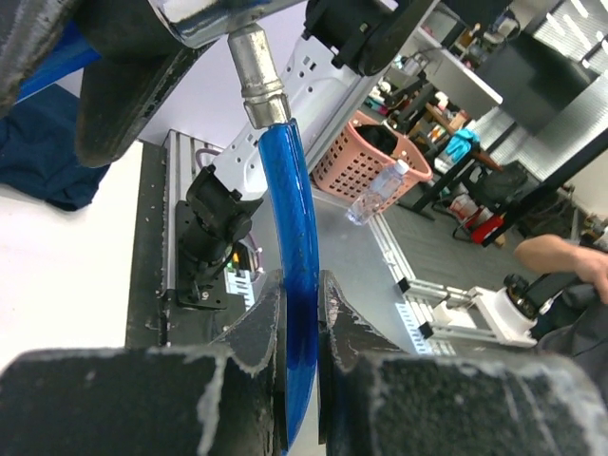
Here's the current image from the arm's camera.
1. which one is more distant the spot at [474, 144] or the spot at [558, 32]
The spot at [558, 32]
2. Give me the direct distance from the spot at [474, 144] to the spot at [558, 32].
About 1855 mm
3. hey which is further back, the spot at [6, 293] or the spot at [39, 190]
The spot at [39, 190]
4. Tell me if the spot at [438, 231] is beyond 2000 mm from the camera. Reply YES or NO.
YES
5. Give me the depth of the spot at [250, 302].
About 550 mm
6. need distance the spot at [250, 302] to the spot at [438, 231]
About 3427 mm
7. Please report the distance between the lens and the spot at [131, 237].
About 513 mm
